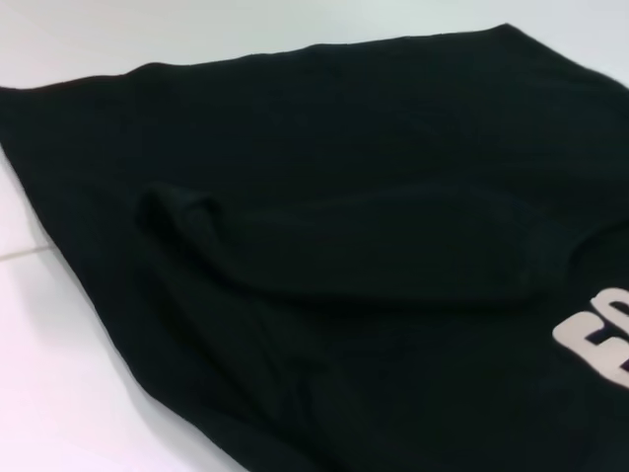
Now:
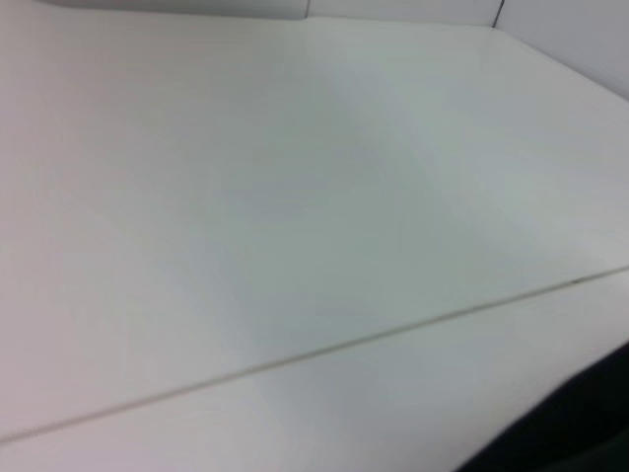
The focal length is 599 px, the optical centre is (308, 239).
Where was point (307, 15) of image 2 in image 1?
out of view
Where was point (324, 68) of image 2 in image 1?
out of view
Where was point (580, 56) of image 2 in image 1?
out of view
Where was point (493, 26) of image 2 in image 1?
out of view
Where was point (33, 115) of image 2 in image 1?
out of view
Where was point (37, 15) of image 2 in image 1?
out of view
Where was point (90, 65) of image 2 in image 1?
out of view
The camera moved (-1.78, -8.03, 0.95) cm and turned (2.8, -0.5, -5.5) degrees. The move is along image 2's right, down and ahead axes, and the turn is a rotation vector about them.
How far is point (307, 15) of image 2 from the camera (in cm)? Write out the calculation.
Same point in image 1: out of view, so can't triangulate
Depth ≈ 86.3 cm
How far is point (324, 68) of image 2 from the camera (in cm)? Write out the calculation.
Same point in image 1: out of view, so can't triangulate
Depth ≈ 73.0 cm
